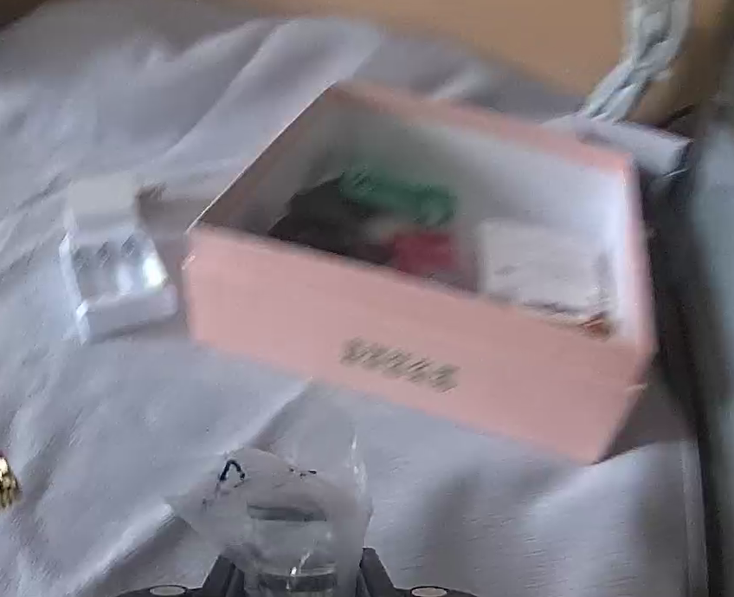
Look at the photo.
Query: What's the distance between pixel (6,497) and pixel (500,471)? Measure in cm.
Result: approx. 19.7 cm
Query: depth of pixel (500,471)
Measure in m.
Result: approx. 0.270 m
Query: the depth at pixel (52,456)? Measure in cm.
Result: approx. 24.7 cm
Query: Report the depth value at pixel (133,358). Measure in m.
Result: approx. 0.298 m
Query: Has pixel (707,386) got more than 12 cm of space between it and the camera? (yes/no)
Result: yes
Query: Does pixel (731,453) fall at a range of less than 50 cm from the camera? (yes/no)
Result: yes
